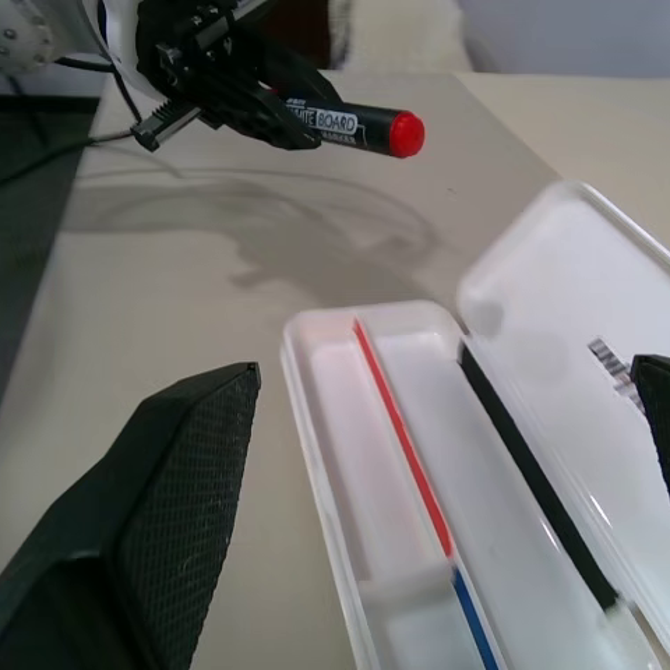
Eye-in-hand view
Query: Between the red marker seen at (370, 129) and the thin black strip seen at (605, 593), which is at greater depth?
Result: It would be the red marker.
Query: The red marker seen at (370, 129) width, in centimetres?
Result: Maybe 1.7 centimetres.
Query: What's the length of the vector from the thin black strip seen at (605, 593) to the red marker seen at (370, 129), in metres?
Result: Approximately 0.203 metres.
